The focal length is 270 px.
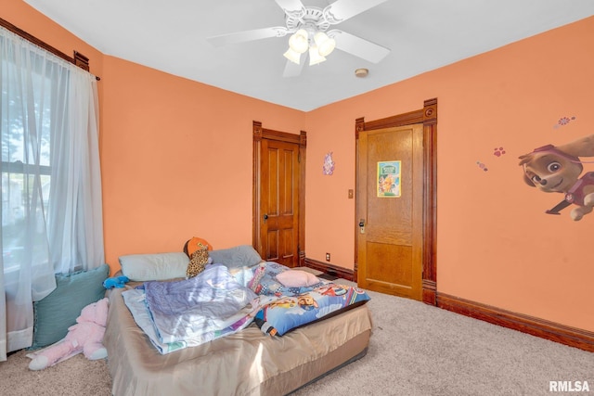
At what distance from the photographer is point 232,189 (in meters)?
3.89

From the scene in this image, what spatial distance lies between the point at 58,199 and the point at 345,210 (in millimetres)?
3360

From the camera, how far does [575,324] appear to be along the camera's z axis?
2.31 metres

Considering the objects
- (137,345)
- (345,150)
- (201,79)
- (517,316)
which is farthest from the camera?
(345,150)

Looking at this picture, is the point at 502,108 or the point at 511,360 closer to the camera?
the point at 511,360

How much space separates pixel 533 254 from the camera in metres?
2.53

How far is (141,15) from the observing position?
2.24 meters

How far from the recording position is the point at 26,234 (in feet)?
6.76

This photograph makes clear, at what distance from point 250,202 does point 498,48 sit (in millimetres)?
3424

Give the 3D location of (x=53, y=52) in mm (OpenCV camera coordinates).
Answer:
(-2085, -1247, 2322)

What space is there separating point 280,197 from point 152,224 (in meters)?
1.95

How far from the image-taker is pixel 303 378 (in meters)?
1.73

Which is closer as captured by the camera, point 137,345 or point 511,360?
point 137,345

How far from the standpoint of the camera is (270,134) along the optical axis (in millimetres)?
4316

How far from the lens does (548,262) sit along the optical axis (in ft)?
8.05

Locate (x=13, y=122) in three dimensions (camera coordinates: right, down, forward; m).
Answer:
(-2.09, -0.55, 2.00)

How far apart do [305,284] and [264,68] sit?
241 cm

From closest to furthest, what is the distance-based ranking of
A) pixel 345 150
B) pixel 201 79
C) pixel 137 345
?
pixel 137 345 < pixel 201 79 < pixel 345 150

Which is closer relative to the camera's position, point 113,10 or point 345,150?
point 113,10

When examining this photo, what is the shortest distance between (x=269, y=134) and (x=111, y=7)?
2440 millimetres

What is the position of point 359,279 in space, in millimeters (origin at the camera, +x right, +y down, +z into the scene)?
(898, 1170, 3889)

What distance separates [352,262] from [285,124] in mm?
2469

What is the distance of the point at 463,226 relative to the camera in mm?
2982
